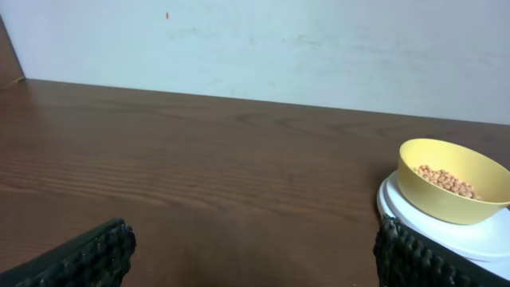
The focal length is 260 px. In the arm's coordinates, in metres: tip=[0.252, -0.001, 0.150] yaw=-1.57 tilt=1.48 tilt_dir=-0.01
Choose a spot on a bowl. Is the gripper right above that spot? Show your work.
Bowl: at (457, 210)
Going straight down, the gripper lands: below the picture
Gap right in the picture: about 0.216 m
Gap up in the picture: about 0.124 m
Picture right, in the arm's axes = (cos(yaw), sin(yaw)) = (cos(-1.57), sin(-1.57)) = (0.001, -1.000)
Picture up, in the arm's axes = (-sin(yaw), cos(yaw)) = (1.000, 0.001)
Move = gap right * picture right + gap up * picture up = 0.216 * (0.001, -1.000) + 0.124 * (1.000, 0.001) = (0.124, -0.216) m
New position = tip + move = (0.252, -0.001) + (0.124, -0.216) = (0.376, -0.217) m
Distance to move = sqrt(0.124^2 + (-0.216)^2) = 0.249 m
Lined up (within 0.02 m)? 0.249 >= 0.02, so no
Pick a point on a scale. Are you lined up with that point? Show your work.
Scale: at (479, 241)
Going straight down, the gripper lands: below the picture
Gap right in the picture: about 0.242 m
Gap up in the picture: about 0.108 m
Picture right, in the arm's axes = (cos(yaw), sin(yaw)) = (cos(-1.57), sin(-1.57)) = (0.001, -1.000)
Picture up, in the arm's axes = (-sin(yaw), cos(yaw)) = (1.000, 0.001)
Move = gap right * picture right + gap up * picture up = 0.242 * (0.001, -1.000) + 0.108 * (1.000, 0.001) = (0.108, -0.242) m
New position = tip + move = (0.252, -0.001) + (0.108, -0.242) = (0.360, -0.243) m
Distance to move = sqrt(0.108^2 + (-0.242)^2) = 0.265 m
Lined up (within 0.02 m)? 0.265 >= 0.02, so no
